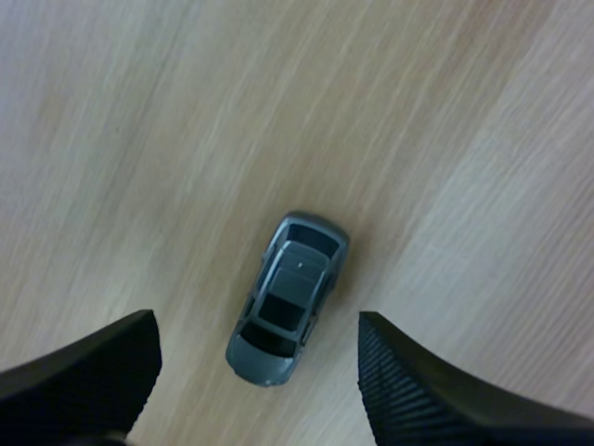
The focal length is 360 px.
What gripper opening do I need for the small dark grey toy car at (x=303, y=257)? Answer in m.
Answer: 0.025 metres
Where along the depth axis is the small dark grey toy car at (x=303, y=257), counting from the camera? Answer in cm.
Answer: 12.2 centimetres
